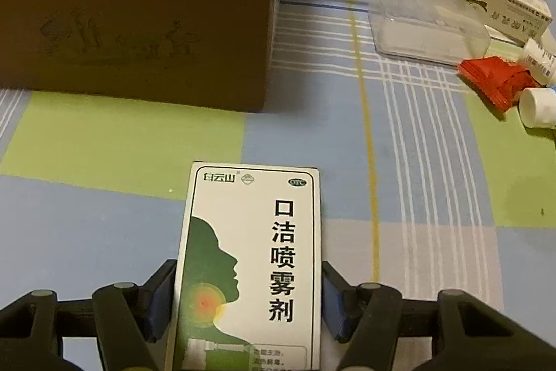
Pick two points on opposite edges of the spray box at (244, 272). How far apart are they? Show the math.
Actual span ≈ 5.3 cm
Edges: (176, 272), (321, 274)
Apparent span = √((321 − 176)² + (274 − 272)²) = 145 px
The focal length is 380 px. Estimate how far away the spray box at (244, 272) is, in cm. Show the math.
Distance from the camera = focal length × actual span ÷ apparent span = 380 × 5.3 ÷ 145 = 13.9 cm
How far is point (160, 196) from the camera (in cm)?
18.6
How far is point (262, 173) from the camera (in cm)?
15.2
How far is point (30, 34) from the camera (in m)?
0.171
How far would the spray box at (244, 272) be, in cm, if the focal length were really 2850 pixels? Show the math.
Distance from the camera = focal length × actual span ÷ apparent span = 2850 × 5.3 ÷ 145 = 104.2 cm
